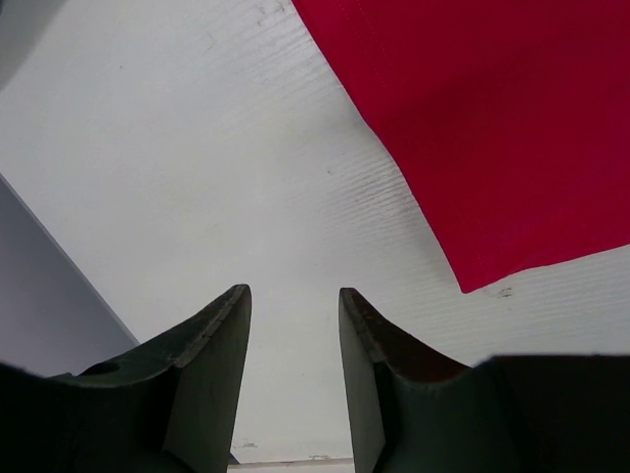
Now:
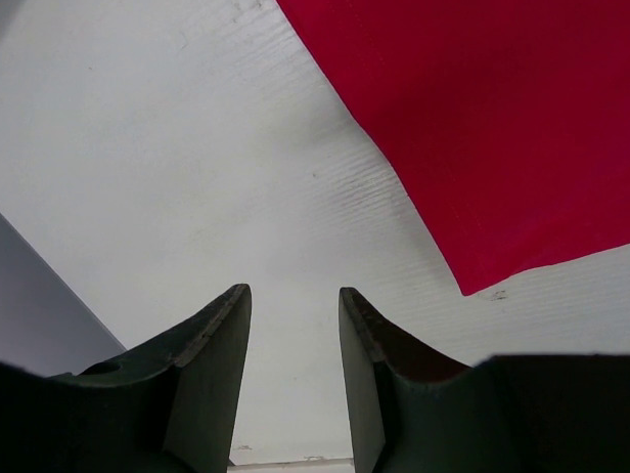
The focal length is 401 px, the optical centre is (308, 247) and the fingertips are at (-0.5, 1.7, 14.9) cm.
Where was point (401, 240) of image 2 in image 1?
[410, 236]
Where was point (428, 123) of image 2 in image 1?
[435, 123]
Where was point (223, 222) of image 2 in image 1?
[236, 217]
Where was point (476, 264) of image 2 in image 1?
[476, 262]
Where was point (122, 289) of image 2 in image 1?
[138, 284]
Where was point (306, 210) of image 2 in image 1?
[319, 206]
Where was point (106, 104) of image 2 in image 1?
[133, 102]
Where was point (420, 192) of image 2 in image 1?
[424, 191]
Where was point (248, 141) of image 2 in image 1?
[266, 138]
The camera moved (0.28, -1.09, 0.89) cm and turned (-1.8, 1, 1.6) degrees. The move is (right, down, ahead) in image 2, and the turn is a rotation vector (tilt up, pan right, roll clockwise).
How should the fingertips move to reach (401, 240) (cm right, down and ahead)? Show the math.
Match in image 1: (410, 236)
Lens distortion: small
With the camera's turn undone = (410, 236) rotated by (1.8, -1, -1.6) degrees = (402, 221)
Shift in y = 221 - 240 = -19 px
Pixels from centre = 221 - 247 = -26 px
Depth = (focal length * move down - pixels from centre * move ahead) / shift = (401 * (-1.09) - (-26) * 0.89) / (-19) = (-437.09 - (-23.14)) / (-19) = -413.95 / (-19) = 21.8 cm
Right of the camera = (x - centre x) * depth / focal length = (401 - 308) * 21.8 / 401 = 5.1 cm
Down from the camera = (y - centre y) * depth / focal length = (240 - 247) * 21.8 / 401 = -0.4 cm
Offset = (right, down, depth) - fingertips = (5.1, -0.4, 21.8) - (-0.5, 1.7, 14.9) = (5.6, -2.1, 6.9) cm
Between the fingers? no
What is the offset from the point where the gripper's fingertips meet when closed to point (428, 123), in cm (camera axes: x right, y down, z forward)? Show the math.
Match in image 1: (435, 123)
Lens distortion: small
With the camera's turn undone = (435, 123) rotated by (1.8, -1, -1.6) degrees = (425, 106)
Shift in y = 106 - 123 = -17 px
Pixels from centre = 106 - 247 = -141 px
Depth = (focal length * move down - pixels from centre * move ahead) / shift = (401 * (-1.09) - (-141) * 0.89) / (-17) = (-437.09 - (-125.49)) / (-17) = -311.6 / (-17) = 18.3 cm
Right of the camera = (x - centre x) * depth / focal length = (428 - 308) * 18.3 / 401 = 5.5 cm
Down from the camera = (y - centre y) * depth / focal length = (123 - 247) * 18.3 / 401 = -5.7 cm
Offset = (right, down, depth) - fingertips = (5.5, -5.7, 18.3) - (-0.5, 1.7, 14.9) = (6.0, -7.4, 3.4) cm
Between the fingers? no
